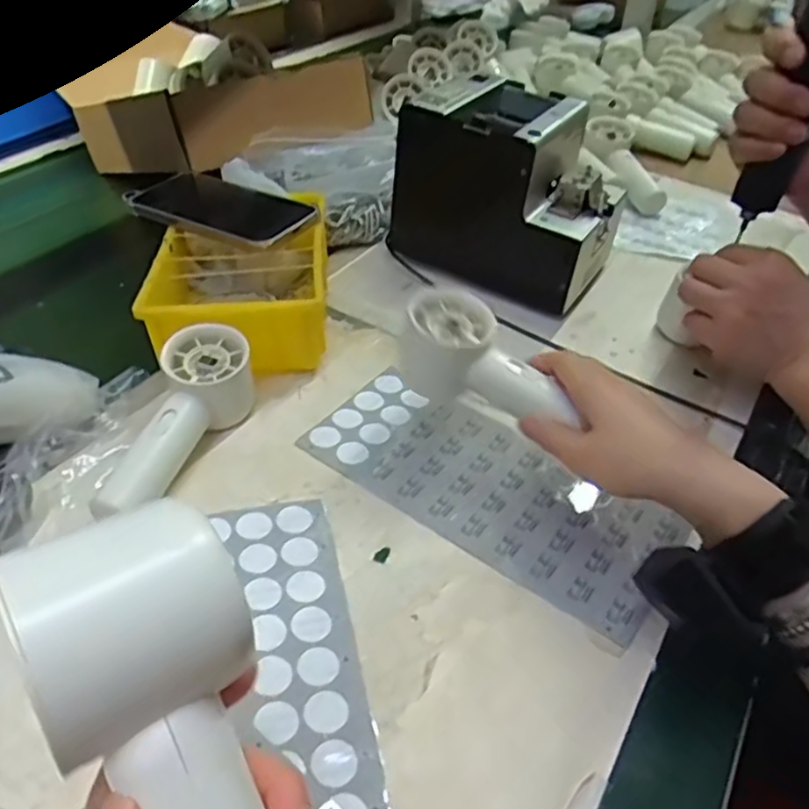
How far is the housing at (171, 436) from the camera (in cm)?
45.4
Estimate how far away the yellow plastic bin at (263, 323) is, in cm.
57.1
